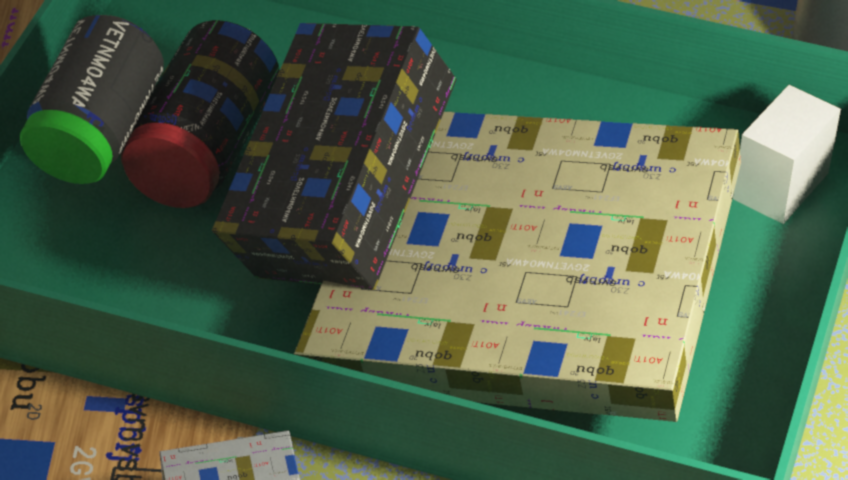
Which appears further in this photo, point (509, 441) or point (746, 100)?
point (746, 100)

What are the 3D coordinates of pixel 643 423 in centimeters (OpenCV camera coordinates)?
(14.2, 11.9, 152.4)

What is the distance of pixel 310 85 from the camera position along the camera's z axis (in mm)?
1566

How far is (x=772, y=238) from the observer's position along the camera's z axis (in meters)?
1.641

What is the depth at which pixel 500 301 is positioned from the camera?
150.5 cm

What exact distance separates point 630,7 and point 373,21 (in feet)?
0.683

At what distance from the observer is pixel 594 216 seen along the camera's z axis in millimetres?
1545

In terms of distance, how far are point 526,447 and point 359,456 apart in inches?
4.75

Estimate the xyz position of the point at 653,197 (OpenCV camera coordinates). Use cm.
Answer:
(15.1, -2.8, 154.9)

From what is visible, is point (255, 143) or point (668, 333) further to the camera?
point (255, 143)

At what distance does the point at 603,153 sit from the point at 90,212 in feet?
1.191

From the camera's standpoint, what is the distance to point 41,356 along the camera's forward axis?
1.545 meters

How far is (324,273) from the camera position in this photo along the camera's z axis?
153.3 cm

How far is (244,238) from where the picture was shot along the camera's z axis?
5.007 feet

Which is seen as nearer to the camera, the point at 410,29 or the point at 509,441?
the point at 509,441

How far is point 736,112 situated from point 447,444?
0.403m

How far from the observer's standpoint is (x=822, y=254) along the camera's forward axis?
1.631 m
